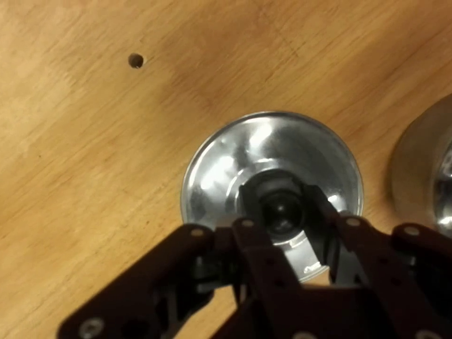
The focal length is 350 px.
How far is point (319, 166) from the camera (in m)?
0.179
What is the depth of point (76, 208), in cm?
24.2
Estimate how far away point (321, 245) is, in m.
0.148
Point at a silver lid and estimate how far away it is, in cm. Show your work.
Location: (272, 140)
Edges: (185, 175), (354, 159)
Size in the image = sqrt((354 - 185)^2 + (175 - 159)^2) = 170 px
Real size: about 9.0 cm
Depth = focal length * real size / size in the image = 350 * 9.0 / 170 = 18.5 cm
